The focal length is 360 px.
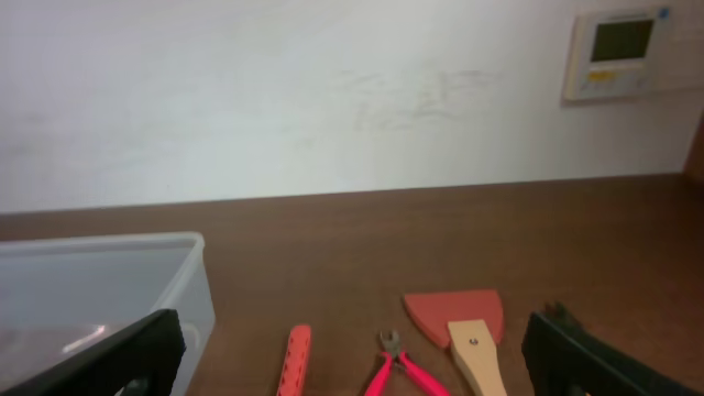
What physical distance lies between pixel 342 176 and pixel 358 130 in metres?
0.088

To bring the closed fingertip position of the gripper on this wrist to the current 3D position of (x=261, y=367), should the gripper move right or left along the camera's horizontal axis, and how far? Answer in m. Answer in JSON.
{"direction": "left", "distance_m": 0.077}

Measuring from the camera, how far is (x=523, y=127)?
583mm

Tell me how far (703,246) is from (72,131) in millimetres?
945

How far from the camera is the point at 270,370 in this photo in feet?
1.021

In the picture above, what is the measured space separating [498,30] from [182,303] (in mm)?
539

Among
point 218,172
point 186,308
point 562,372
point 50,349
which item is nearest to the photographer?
point 562,372

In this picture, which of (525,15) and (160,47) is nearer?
(525,15)

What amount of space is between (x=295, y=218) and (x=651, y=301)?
0.449m

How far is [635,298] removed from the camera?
355 mm

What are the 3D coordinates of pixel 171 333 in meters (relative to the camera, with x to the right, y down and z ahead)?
(-0.045, 0.035, 0.089)

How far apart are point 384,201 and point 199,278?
13.47 inches

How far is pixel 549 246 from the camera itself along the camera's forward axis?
1.463 ft

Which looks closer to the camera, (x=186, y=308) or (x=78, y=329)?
(x=186, y=308)

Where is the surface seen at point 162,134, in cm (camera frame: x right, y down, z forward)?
(-32.3, -10.7, 61.6)

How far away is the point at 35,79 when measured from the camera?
0.584m

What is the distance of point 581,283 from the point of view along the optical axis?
0.381 m

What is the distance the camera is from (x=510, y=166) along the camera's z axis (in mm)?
614

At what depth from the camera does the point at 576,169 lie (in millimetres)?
613

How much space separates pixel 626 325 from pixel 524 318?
0.291 feet

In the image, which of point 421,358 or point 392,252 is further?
point 392,252

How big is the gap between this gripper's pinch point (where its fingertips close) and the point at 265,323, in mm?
297

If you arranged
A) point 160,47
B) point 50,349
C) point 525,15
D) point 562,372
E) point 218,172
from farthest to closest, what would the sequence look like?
1. point 218,172
2. point 160,47
3. point 525,15
4. point 50,349
5. point 562,372

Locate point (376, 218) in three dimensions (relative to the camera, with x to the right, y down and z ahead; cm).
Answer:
(4.3, 3.3, 54.9)

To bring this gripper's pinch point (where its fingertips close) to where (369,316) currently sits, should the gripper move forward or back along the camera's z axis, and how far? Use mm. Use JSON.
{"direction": "forward", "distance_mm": 267}

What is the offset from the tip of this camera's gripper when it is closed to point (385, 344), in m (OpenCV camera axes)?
(0.033, 0.098, 0.223)

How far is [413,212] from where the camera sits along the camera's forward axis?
555 millimetres
